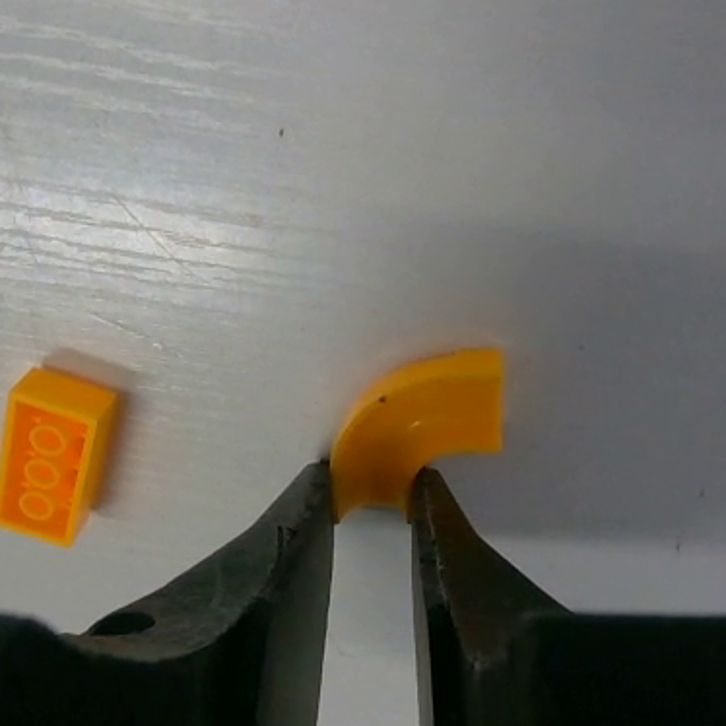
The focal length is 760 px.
So how far away from us is the small orange block in this picture (cm)? Digits only. 13.7
Before I do anything, I need to know how wide the small orange block is. Give it in cm. Digits only. 1.9
How much is the distance from the small orange block at (55,453) to the curved orange lego at (433,424) (cm)? Digits only. 6.8
